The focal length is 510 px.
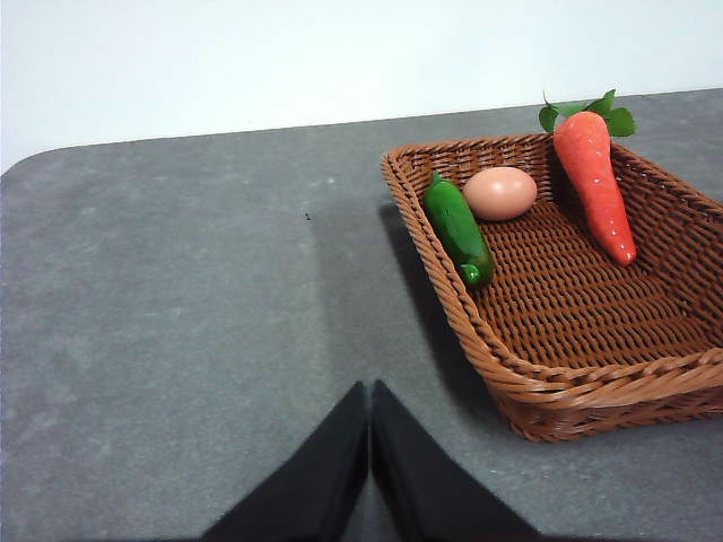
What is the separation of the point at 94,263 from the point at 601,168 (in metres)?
0.409

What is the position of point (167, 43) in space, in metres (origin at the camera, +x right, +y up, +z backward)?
(-0.251, 0.284, -0.640)

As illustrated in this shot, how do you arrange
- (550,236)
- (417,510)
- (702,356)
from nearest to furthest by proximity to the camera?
(417,510), (702,356), (550,236)

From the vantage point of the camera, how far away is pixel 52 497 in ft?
0.794

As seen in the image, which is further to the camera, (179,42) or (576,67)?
(576,67)

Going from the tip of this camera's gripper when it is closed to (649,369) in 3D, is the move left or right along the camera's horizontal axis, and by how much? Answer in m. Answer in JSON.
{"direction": "right", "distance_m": 0.109}

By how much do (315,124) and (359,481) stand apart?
674 millimetres

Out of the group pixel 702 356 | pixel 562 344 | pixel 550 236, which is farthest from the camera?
pixel 550 236

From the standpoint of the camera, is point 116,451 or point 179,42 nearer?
point 116,451

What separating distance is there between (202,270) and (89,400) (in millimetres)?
138

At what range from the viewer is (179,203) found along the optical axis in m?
0.519

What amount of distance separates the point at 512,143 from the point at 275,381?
0.291m

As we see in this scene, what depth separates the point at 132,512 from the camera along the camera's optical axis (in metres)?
0.234

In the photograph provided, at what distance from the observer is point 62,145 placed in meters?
0.683

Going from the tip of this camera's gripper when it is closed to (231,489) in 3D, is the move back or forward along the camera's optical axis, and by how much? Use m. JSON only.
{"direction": "forward", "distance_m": 0.118}

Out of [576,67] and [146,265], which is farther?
[576,67]

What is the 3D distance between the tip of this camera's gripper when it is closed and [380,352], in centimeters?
19.5

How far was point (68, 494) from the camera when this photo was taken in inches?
9.58

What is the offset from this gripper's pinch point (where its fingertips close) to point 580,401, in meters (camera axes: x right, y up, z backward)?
(0.080, -0.020, -0.075)

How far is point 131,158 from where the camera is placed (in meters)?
0.640

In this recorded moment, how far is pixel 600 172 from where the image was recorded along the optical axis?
38.6 cm

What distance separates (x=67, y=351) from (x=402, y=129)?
0.500 metres

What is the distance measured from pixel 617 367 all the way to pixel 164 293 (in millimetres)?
309

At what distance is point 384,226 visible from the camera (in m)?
0.458

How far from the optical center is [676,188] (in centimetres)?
35.2

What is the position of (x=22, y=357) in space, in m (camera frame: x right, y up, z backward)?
(-0.221, -0.055, -0.328)

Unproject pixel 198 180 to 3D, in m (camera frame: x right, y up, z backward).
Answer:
(-0.190, 0.102, -0.571)
